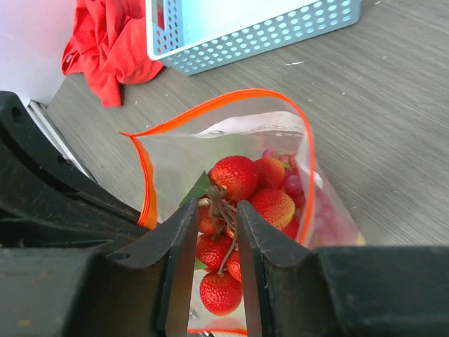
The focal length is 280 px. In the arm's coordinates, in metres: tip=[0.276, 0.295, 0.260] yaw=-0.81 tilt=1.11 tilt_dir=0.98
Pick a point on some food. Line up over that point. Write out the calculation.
Food: at (220, 291)
Where the gripper would land: (294, 215)
Offset right in the image ≈ -0.035 m
Offset up in the image ≈ -0.065 m
Image right, in the arm's axes = (cos(yaw), sin(yaw)) = (cos(-0.81), sin(-0.81)) = (0.689, -0.724)
Image up, in the arm's axes = (-sin(yaw), cos(yaw)) = (0.724, 0.689)
Move = offset right × image right + offset up × image up = -0.035 × (0.689, -0.724) + (-0.065) × (0.724, 0.689) = (-0.071, -0.019) m
Target = tip + move = (0.276, 0.295) + (-0.071, -0.019) = (0.205, 0.276) m
Length of the move = √((-0.071)² + (-0.019)²) = 0.073 m
Lined up to begin with (within 0.02 m)? 0.073 ≥ 0.02, so no
